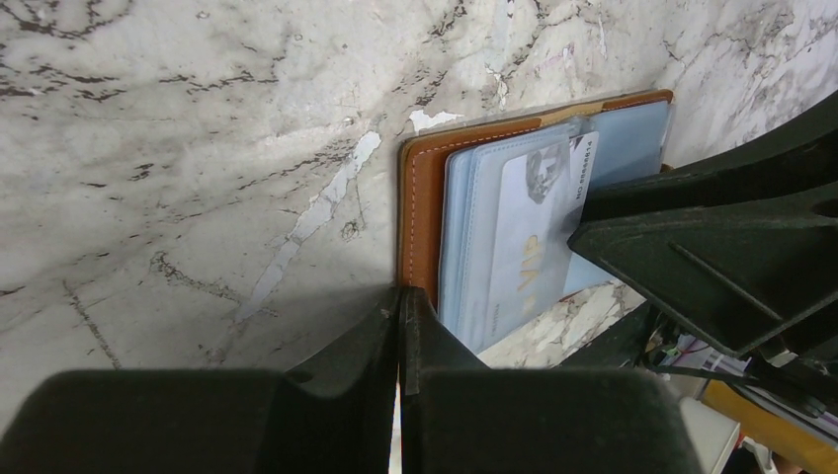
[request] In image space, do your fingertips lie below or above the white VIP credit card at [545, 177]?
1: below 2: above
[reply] 1
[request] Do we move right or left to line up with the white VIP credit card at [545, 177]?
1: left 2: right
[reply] 2
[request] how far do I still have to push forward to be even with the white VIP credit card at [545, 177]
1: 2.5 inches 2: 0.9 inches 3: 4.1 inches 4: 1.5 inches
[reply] 4
